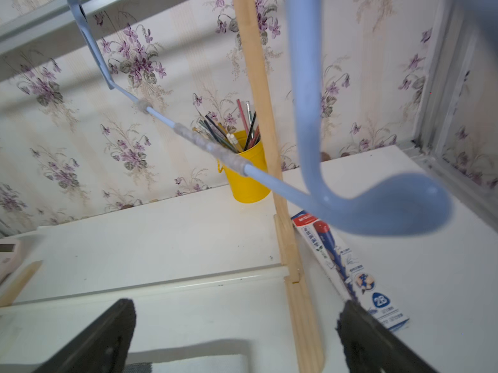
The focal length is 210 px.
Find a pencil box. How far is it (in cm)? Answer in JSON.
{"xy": [353, 281], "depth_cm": 27.4}
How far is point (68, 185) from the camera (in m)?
0.588
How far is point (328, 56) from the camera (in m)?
0.406
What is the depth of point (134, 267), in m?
0.414
